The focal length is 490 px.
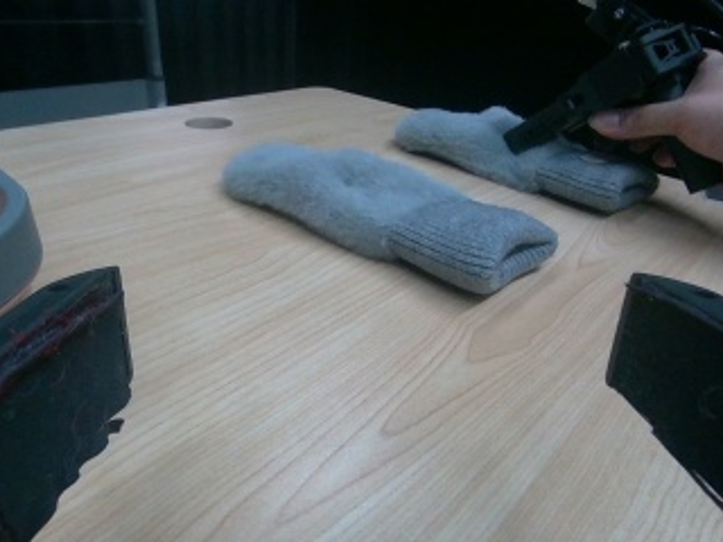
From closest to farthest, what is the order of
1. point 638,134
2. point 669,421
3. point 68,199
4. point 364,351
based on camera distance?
1. point 669,421
2. point 364,351
3. point 68,199
4. point 638,134

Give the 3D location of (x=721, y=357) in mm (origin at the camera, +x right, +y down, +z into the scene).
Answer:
(49, 12, 71)

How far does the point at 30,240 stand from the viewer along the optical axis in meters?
0.109

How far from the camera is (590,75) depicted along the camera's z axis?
35.5 centimetres

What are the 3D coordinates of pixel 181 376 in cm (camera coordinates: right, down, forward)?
(-7.3, 4.2, 19.2)

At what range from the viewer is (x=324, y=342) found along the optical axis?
0.721ft

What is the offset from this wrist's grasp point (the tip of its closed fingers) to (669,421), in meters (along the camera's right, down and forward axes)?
(0.048, 0.016, -0.033)

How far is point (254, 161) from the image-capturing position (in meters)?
0.335

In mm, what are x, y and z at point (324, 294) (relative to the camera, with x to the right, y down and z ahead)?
(-20, 12, 253)

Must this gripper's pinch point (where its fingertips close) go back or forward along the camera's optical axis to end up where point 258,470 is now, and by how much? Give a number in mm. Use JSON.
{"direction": "forward", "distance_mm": 45}

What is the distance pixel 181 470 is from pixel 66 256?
0.539 ft

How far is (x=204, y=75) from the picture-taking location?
1.514 meters

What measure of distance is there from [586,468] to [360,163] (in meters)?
0.219

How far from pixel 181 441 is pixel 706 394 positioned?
15.0 cm

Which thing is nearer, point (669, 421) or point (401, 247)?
point (669, 421)

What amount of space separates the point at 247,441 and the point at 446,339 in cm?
10.4

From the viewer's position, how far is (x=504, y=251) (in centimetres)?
25.7

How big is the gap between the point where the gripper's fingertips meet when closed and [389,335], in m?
0.118

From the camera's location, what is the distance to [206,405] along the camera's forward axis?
0.591 feet

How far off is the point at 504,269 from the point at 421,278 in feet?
0.145

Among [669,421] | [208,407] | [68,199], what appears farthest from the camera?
[68,199]

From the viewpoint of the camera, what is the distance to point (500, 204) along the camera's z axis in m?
0.385

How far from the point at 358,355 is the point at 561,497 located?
0.301 ft

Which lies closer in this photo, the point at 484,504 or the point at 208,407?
the point at 484,504

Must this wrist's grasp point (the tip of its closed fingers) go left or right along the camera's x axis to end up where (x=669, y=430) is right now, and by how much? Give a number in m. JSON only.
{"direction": "right", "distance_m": 0.048}

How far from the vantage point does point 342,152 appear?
1.100 feet

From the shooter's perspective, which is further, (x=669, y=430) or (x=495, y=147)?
(x=495, y=147)
